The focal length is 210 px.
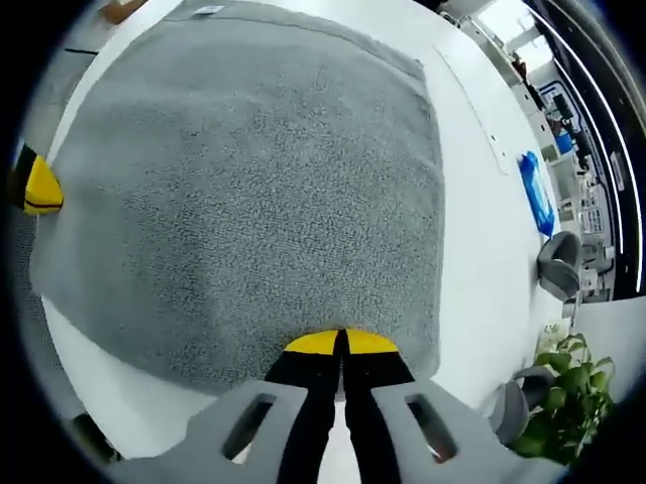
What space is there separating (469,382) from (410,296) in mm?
163

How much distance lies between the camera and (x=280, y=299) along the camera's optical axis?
0.108 m

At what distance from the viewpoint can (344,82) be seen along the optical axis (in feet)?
0.490

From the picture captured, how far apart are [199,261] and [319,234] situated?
70 mm

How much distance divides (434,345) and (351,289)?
93mm

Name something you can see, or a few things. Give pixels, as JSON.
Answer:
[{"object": "plant", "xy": [565, 388]}]

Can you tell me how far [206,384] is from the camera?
83 millimetres

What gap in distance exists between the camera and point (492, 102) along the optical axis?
0.994ft

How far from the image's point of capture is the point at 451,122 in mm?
200

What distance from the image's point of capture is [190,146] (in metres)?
0.102

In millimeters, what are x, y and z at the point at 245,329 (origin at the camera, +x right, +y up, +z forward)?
(-47, -50, 98)

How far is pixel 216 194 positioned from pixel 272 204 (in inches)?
1.31

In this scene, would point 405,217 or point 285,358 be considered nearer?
point 285,358

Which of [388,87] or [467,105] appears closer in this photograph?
[388,87]

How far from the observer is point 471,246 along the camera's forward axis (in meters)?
0.176

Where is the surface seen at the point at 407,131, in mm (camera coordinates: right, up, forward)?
(63, 90, 162)

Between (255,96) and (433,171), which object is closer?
(255,96)

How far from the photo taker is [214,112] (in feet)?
0.359
